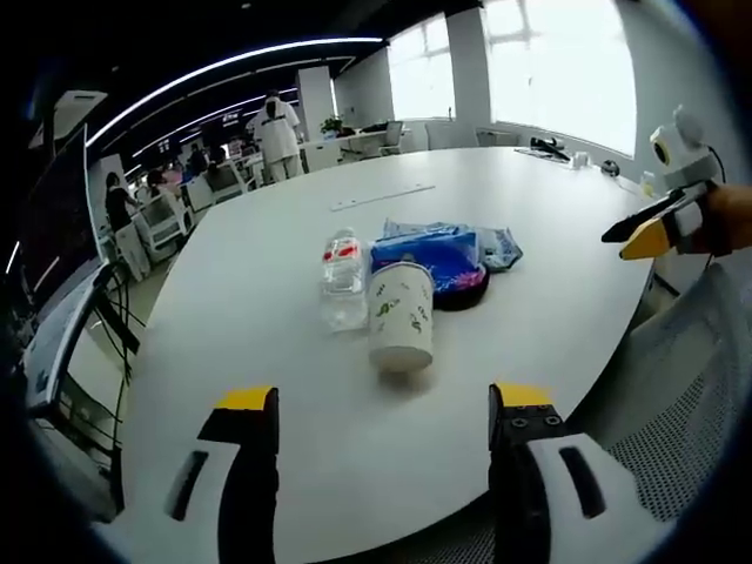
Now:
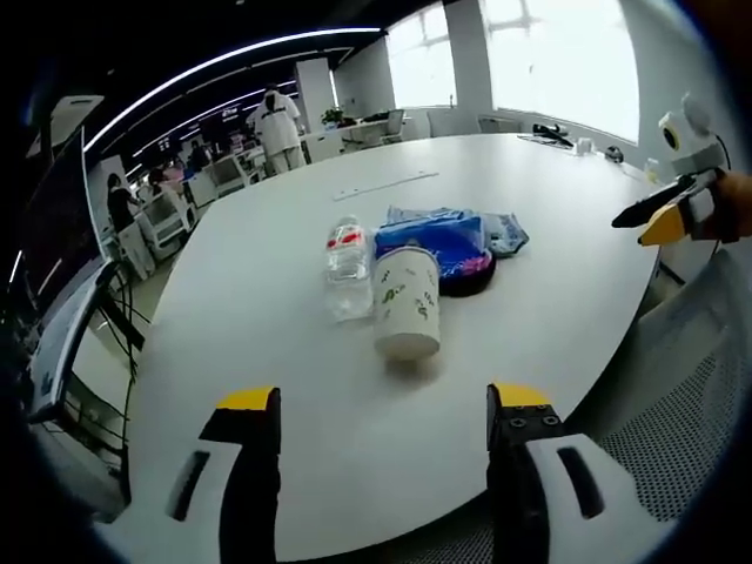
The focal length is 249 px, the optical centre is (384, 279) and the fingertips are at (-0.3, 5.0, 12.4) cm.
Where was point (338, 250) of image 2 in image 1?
[334, 262]
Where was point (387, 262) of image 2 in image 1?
[382, 276]
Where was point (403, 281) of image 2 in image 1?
[398, 295]
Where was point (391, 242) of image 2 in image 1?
[387, 256]
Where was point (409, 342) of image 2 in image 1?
[402, 355]
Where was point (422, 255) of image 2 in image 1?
[417, 270]
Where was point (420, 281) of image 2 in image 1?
[414, 296]
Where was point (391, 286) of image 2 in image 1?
[386, 299]
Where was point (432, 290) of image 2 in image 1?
[426, 305]
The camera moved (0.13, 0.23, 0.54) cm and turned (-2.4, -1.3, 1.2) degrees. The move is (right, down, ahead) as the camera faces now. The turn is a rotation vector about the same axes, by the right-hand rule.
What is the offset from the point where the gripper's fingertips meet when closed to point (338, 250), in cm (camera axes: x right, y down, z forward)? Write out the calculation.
In image 1: (334, 262)
Lens distortion: small
Corrected for the turn = (334, 262) rotated by (2.4, 1.3, -1.2) degrees = (339, 253)
Disparity in y = 253 - 250 = 3 px, too small to triangulate
Depth ~ 27.6 cm
Right of the camera = (x - centre x) * depth / focal length = (338 - 384) * 27.6 / 249 = -5.1 cm
Down from the camera = (y - centre y) * depth / focal length = (250 - 279) * 27.6 / 249 = -3.2 cm
Offset = (right, down, depth) - fingertips = (-5.1, -3.2, 27.6) - (-0.3, 5.0, 12.4) = (-4.8, -8.2, 15.2) cm
Between the fingers? no
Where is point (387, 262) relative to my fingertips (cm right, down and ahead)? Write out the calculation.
In image 1: (382, 276)
Lens distortion: small
Corrected for the turn = (382, 276) rotated by (2.4, 1.3, -1.2) degrees = (387, 266)
Disparity in y = 266 - 262 = 4 px, too small to triangulate
Depth ~ 22.4 cm
Right of the camera = (x - centre x) * depth / focal length = (387 - 384) * 22.4 / 249 = 0.3 cm
Down from the camera = (y - centre y) * depth / focal length = (262 - 279) * 22.4 / 249 = -1.5 cm
Offset = (right, down, depth) - fingertips = (0.3, -1.5, 22.4) - (-0.3, 5.0, 12.4) = (0.6, -6.5, 10.0) cm
Between the fingers? no
